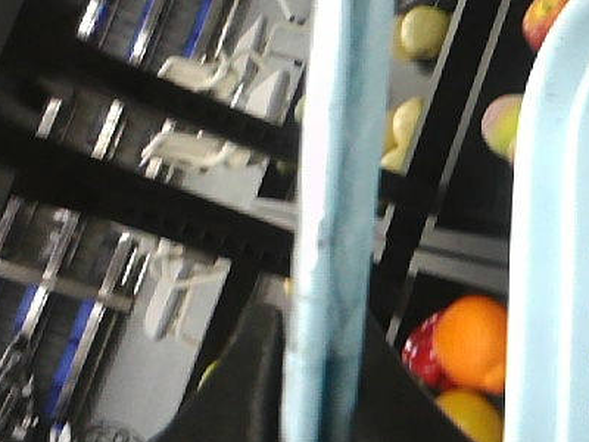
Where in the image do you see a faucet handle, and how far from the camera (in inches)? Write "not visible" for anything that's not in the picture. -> not visible
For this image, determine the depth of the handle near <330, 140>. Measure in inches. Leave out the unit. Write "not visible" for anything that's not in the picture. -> 3.2
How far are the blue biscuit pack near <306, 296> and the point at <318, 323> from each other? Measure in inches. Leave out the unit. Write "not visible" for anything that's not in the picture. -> not visible
